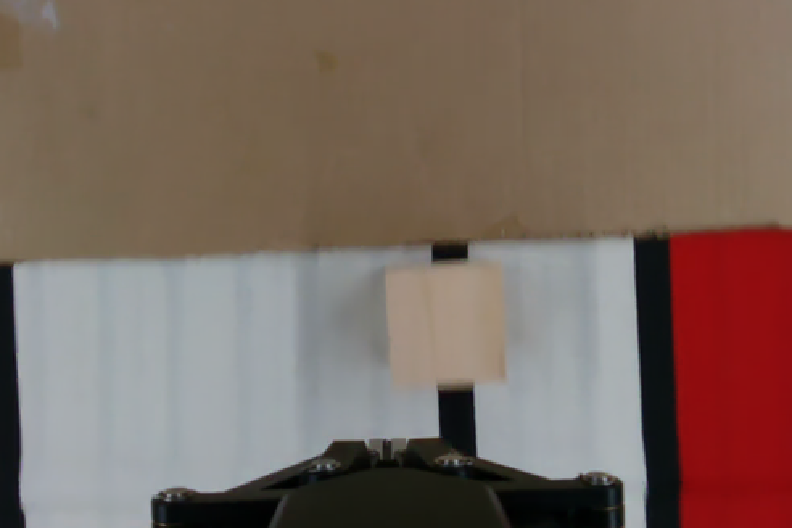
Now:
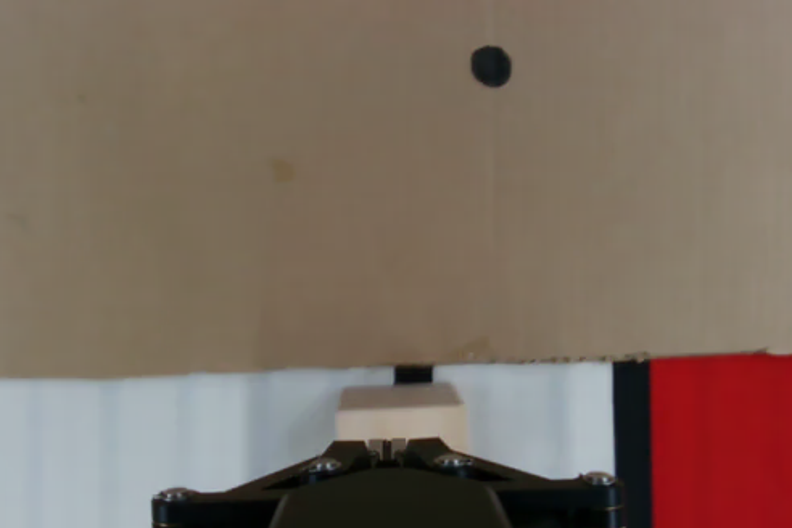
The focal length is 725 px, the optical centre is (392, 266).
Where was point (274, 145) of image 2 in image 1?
[319, 40]
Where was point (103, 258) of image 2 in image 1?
[165, 147]
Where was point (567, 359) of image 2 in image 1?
[592, 233]
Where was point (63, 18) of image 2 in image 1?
out of view
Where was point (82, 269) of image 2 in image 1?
[146, 157]
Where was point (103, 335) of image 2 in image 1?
[166, 218]
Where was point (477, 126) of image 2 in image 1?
[506, 19]
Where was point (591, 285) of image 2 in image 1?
[613, 166]
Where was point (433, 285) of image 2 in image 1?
[467, 168]
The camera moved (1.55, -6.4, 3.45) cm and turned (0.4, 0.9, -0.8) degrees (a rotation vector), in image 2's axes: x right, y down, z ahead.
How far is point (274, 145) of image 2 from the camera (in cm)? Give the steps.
In image 1: (319, 40)
Lens distortion: small
Corrected for the turn = (319, 40) rotated by (-0.4, -0.9, 0.8) degrees = (311, 44)
Parallax in y = 44 − 145 = -101 px
Pixels from centre = 44 − 266 = -222 px
Depth = (focal length × move down − pixels from centre × move ahead) ÷ parallax = (725 × (-6.4) − (-222) × 3.45) ÷ (-101) = (-4640 − (-765.9)) ÷ (-101) = -3874.1 ÷ (-101) = 38.4 cm
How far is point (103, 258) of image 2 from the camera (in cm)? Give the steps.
In image 1: (165, 147)
Lens distortion: small
Corrected for the turn = (165, 147) rotated by (-0.4, -0.9, 0.8) degrees = (154, 148)
Parallax in y = 148 − 258 = -110 px
Pixels from centre = 148 − 266 = -118 px
Depth = (focal length × move down − pixels from centre × move ahead) ÷ parallax = (725 × (-6.4) − (-118) × 3.45) ÷ (-110) = (-4640 − (-407.1)) ÷ (-110) = -4232.9 ÷ (-110) = 38.5 cm
